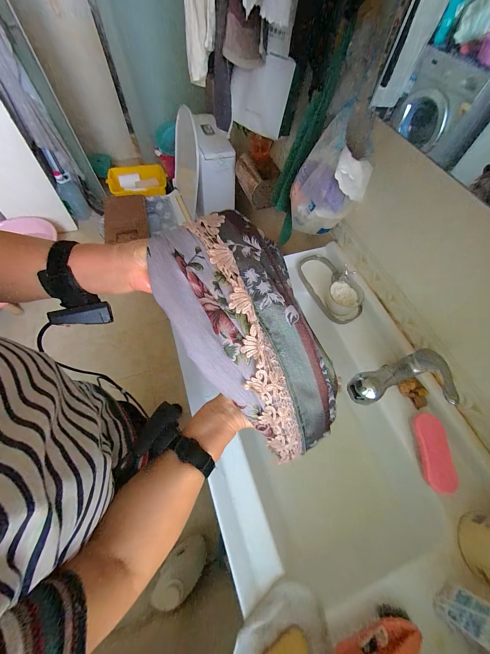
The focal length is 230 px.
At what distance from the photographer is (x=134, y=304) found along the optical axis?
1464mm

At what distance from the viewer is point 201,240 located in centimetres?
28.0

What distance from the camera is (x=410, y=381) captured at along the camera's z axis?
20.06 inches

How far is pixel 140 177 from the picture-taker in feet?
4.633

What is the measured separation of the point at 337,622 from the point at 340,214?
74.5 cm

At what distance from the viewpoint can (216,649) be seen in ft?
1.937

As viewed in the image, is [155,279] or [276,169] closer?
[155,279]

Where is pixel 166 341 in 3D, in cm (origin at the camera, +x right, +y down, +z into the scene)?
(-47.7, 9.1, 140.1)

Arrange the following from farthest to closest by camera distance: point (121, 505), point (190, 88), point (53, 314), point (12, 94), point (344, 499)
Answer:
point (12, 94) > point (190, 88) > point (344, 499) > point (53, 314) > point (121, 505)

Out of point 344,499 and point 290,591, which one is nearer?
point 290,591

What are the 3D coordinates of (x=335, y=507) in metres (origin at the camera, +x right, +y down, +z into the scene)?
(0.195, 0.386, 0.492)

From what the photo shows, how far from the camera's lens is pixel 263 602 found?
1.146ft

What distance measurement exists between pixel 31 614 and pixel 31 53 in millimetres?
2043

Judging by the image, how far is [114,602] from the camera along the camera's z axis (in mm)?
205

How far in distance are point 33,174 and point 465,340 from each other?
7.616ft

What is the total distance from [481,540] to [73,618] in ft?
1.924

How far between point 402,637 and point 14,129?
244.2 cm

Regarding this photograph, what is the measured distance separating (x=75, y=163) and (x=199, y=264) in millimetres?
1994

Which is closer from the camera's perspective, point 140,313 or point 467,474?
point 467,474

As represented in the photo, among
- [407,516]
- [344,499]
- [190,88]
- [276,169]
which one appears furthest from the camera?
[190,88]

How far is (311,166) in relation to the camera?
512 mm

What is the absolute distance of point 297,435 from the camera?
1.167 feet

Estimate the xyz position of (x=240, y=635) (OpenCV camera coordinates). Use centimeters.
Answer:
(-0.7, 43.3, 32.3)
